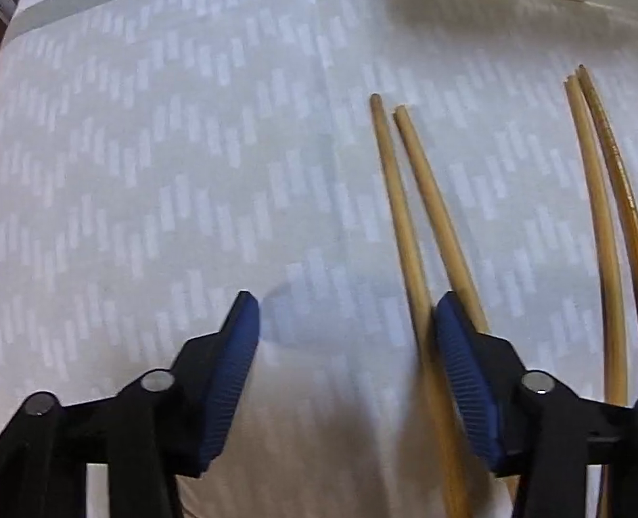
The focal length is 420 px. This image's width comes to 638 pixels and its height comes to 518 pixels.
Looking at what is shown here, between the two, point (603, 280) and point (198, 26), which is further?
point (198, 26)

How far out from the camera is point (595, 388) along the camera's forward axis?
124mm

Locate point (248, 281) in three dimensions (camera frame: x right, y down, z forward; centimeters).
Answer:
(-2.3, 0.8, 13.7)

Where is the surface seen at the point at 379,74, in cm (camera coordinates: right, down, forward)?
(2.2, -6.9, 14.5)

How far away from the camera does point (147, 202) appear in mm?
143

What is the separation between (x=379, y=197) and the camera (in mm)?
138

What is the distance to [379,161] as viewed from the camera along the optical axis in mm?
140

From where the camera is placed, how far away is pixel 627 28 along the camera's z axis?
0.143 metres

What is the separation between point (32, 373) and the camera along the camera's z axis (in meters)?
0.135

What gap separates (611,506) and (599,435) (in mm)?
16

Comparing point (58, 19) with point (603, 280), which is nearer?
point (603, 280)

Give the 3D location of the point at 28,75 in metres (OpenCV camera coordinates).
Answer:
(-0.150, -0.085, 0.157)

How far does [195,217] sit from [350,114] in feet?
0.218

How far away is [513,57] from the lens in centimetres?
14.4

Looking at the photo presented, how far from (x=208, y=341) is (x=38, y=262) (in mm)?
98

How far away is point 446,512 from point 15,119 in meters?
0.245

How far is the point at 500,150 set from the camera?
0.453 ft

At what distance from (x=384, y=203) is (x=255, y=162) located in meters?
0.047

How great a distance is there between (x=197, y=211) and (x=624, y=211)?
0.163m

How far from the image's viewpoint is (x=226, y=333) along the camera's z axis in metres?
0.104

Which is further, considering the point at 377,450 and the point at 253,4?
the point at 253,4
